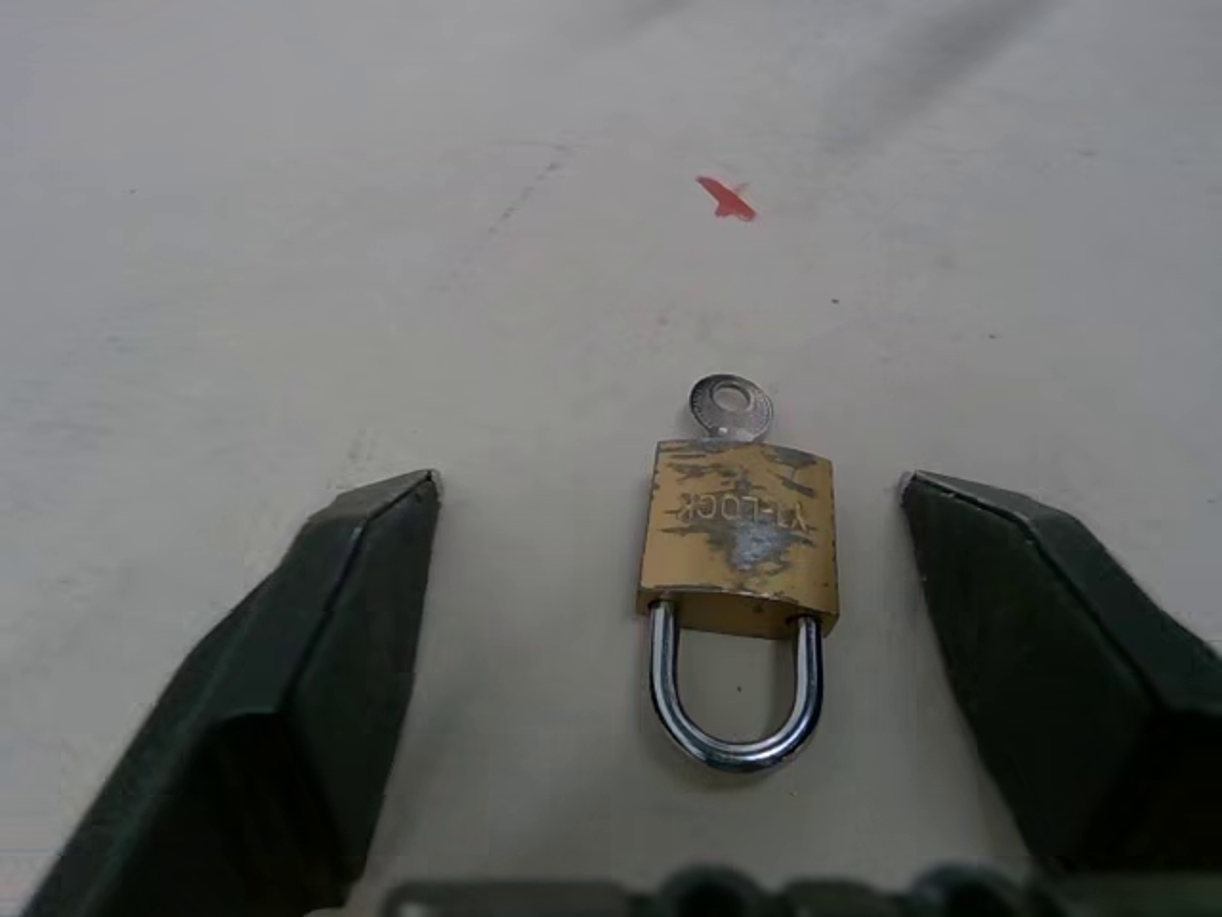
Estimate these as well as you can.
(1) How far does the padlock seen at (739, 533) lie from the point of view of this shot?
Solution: I'd say 3.6 in.
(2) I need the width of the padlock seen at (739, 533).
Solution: Looks like 0.9 in.
